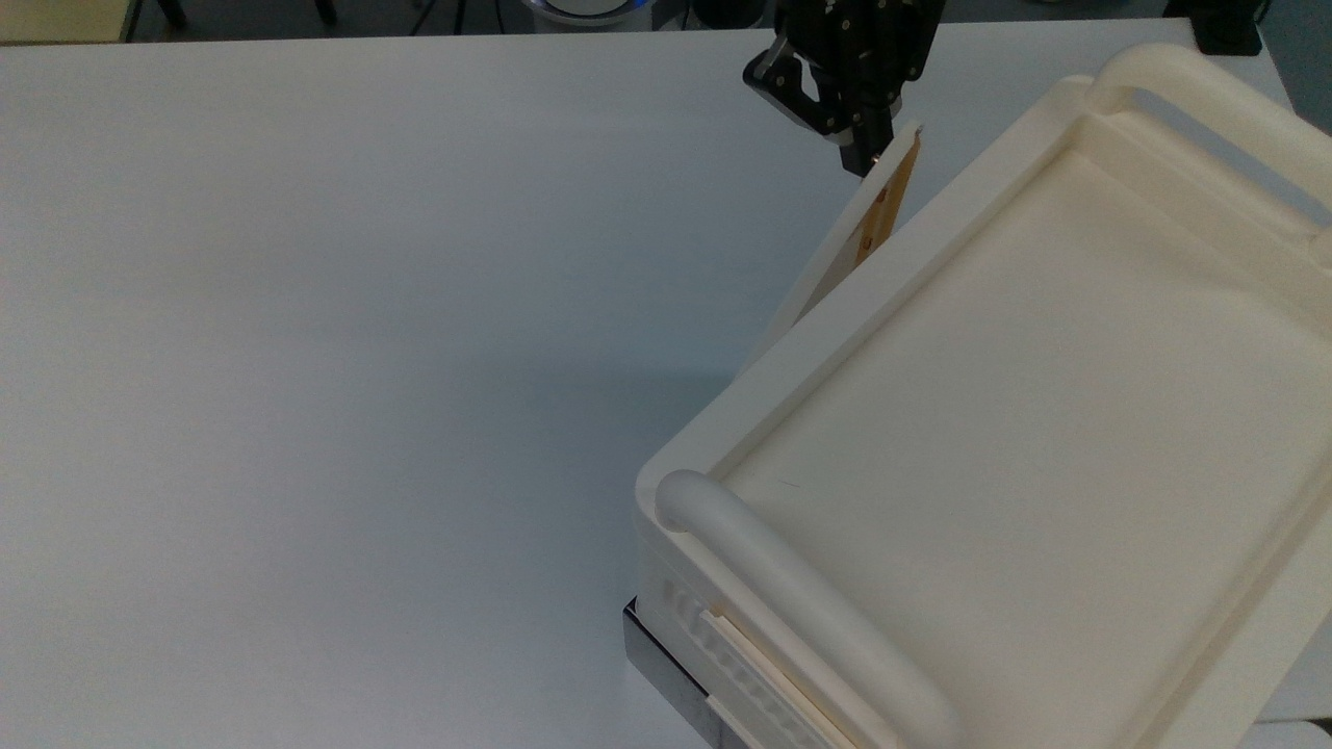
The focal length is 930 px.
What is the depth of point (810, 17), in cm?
49.8
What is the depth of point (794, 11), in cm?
49.5
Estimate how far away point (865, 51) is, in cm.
52.7
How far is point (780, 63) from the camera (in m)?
0.51
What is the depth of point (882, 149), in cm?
57.4
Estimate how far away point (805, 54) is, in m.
0.52
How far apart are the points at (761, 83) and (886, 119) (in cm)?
8.8
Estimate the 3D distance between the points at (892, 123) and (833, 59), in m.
0.07
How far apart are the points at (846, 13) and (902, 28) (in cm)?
5.7
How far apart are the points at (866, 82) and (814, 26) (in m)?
0.07
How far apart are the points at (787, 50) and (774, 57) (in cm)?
0.8
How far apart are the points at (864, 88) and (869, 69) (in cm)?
1.9
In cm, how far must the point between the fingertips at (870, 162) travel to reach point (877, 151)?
0.8
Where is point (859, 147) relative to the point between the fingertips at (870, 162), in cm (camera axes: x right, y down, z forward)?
-1.2, -0.5, -2.1
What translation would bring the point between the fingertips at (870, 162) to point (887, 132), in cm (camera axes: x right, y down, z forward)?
0.6, -1.4, -2.0
